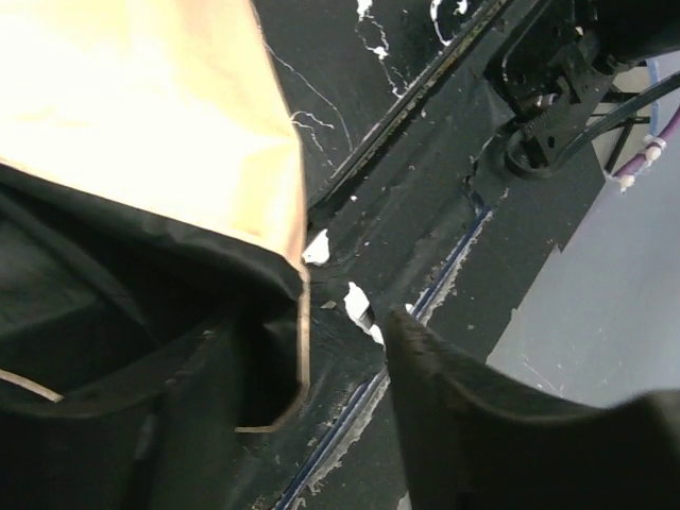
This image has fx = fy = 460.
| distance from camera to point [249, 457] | 0.167 metres |
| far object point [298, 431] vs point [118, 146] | point [298, 431] |
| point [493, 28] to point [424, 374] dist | 0.201 metres |
